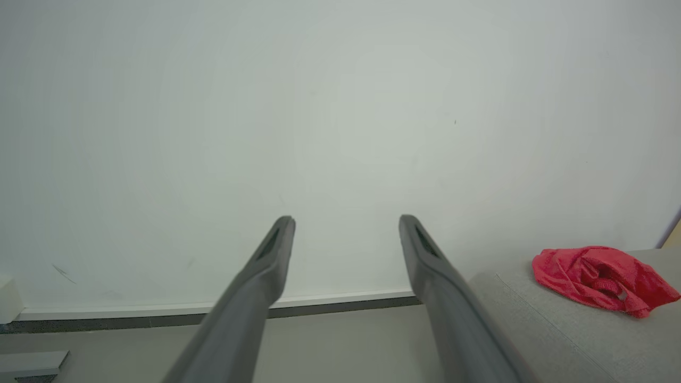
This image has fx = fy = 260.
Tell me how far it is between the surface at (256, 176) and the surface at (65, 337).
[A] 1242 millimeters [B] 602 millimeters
B

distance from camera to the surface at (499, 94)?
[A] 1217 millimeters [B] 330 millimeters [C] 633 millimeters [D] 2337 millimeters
C

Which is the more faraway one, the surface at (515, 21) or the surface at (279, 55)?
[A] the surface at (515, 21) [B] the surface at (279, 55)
A

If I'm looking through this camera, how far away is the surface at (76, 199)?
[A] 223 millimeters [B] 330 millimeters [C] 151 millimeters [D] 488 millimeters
D

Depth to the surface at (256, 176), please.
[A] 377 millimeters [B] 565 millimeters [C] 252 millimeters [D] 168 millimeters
B

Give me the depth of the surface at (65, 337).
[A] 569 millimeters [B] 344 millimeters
A

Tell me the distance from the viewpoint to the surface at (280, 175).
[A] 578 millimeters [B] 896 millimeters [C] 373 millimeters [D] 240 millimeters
A

